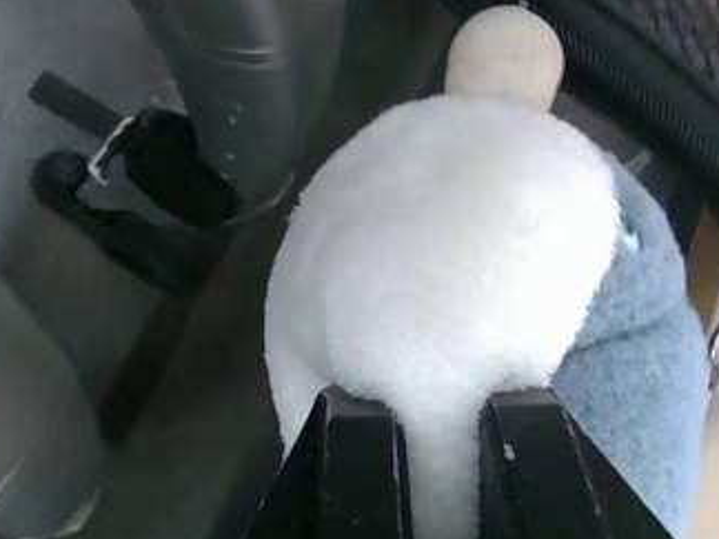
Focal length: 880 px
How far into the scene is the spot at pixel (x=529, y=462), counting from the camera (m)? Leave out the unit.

0.075

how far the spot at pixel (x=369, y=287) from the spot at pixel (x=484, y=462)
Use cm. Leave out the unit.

2.1

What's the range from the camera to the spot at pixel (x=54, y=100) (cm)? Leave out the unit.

83.4

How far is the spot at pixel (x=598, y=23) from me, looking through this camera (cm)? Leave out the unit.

18.0

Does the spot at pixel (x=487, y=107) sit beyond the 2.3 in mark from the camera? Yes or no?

Yes

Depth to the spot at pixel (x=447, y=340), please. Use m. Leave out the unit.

0.085

